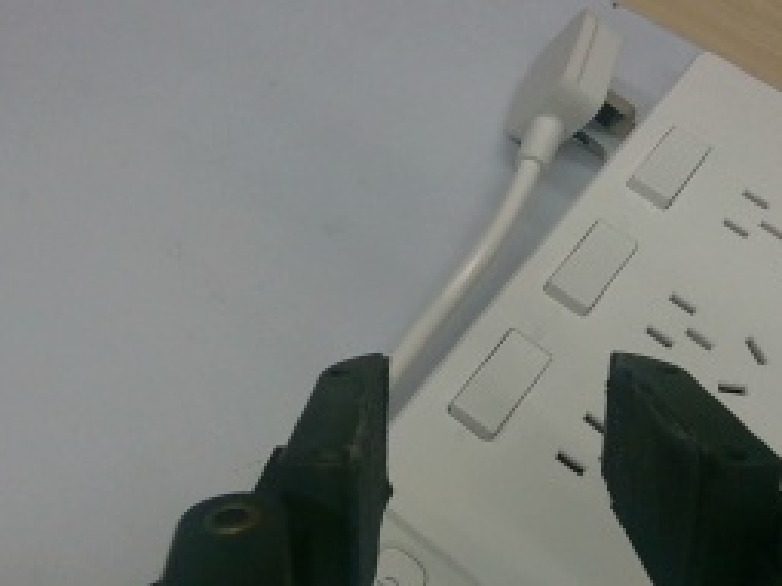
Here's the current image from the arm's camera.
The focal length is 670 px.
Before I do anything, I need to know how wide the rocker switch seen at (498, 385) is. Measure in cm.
The rocker switch seen at (498, 385): about 1.3 centimeters.

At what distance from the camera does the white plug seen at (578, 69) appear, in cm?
I'd estimate 19.7 centimeters.

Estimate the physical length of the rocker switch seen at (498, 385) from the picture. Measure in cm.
2.9 centimeters end to end.

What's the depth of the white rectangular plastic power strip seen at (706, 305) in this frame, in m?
I'd say 0.182 meters.

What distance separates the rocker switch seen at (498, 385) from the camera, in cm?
17.2 centimeters, roughly.

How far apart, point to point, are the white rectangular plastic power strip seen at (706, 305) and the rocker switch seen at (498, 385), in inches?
The distance is about 2.5 inches.

